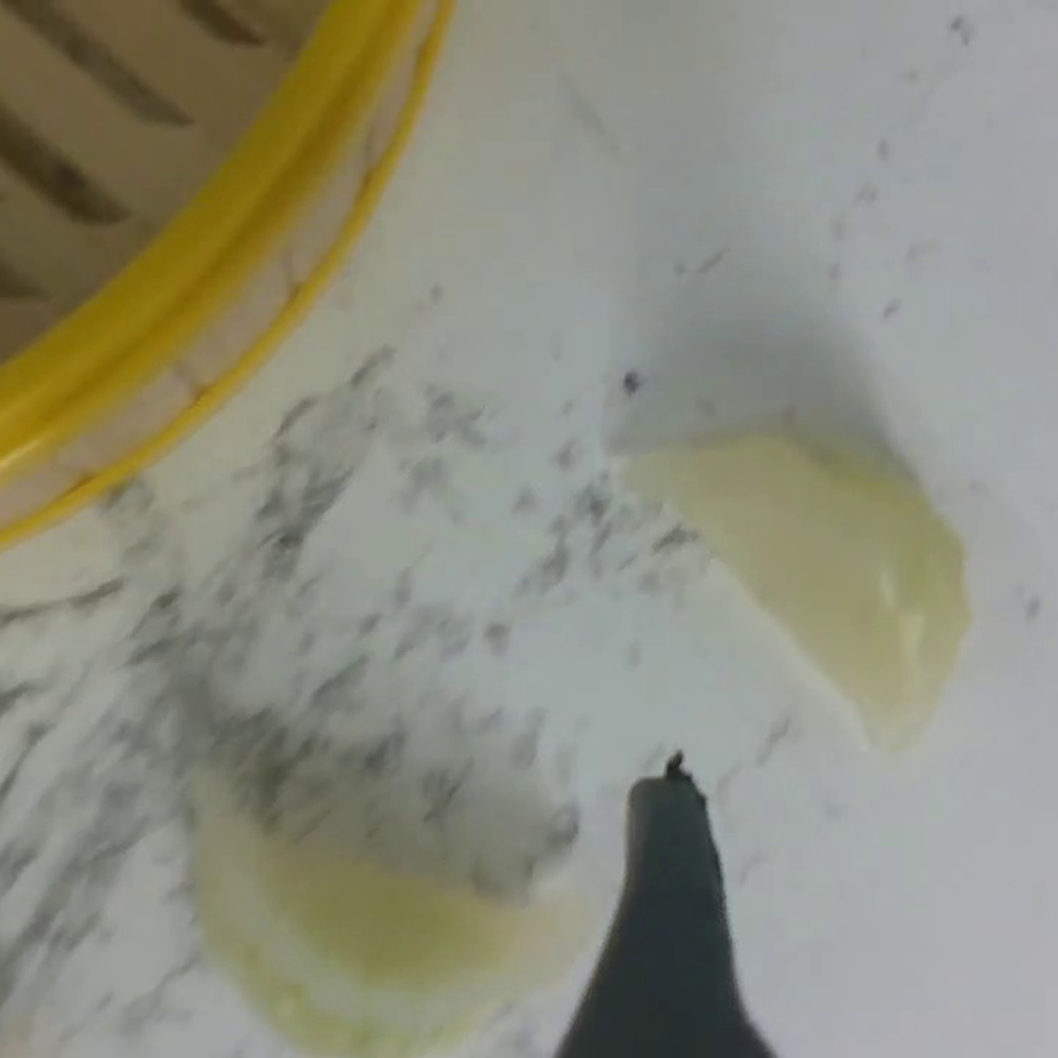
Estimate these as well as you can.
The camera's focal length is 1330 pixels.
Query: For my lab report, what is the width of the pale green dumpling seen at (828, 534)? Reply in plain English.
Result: Close to 0.030 metres.
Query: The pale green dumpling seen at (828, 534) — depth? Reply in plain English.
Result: It's 0.204 metres away.
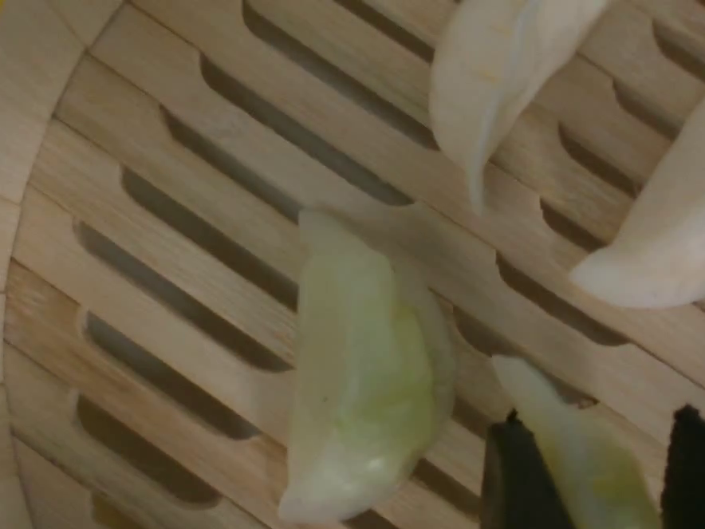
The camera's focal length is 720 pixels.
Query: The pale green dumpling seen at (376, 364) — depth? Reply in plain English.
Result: It's 0.121 metres away.
